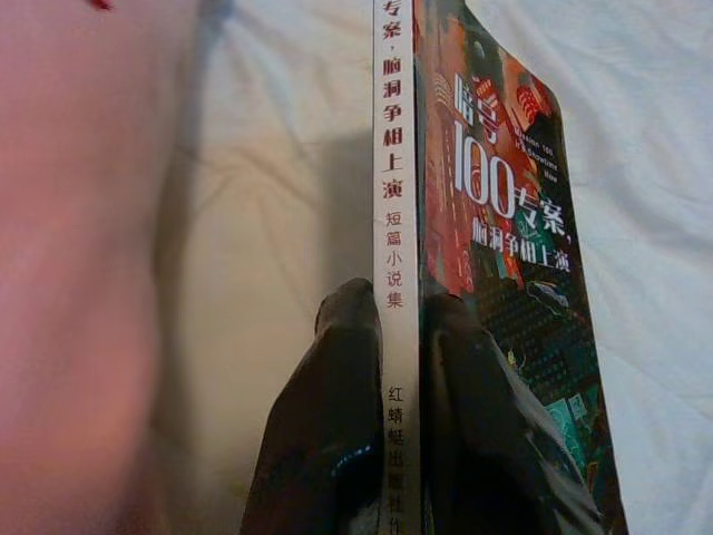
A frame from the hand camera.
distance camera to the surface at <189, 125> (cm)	21
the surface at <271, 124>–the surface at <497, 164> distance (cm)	11
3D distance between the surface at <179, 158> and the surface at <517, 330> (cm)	15
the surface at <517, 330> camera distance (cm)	16
